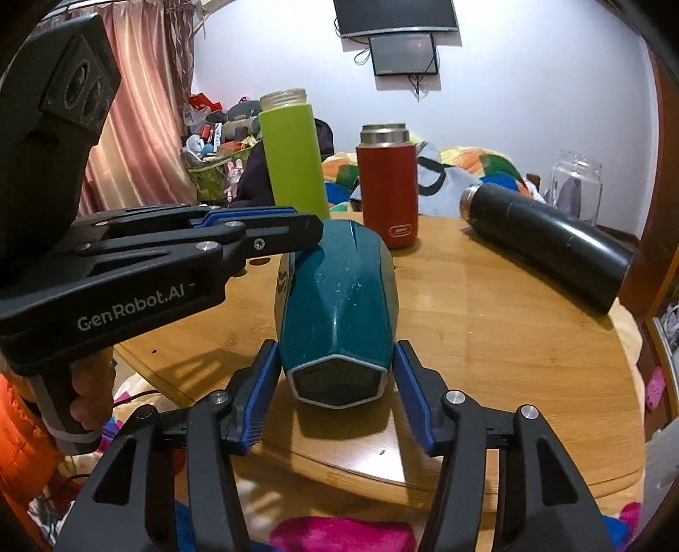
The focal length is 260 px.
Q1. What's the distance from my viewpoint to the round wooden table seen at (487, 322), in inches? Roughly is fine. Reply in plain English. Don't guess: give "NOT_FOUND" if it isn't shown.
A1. 7 inches from the camera.

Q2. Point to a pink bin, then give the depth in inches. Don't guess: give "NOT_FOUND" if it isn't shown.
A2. NOT_FOUND

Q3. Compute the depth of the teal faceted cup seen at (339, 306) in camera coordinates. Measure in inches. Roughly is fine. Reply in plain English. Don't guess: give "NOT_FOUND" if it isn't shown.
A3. 4 inches.

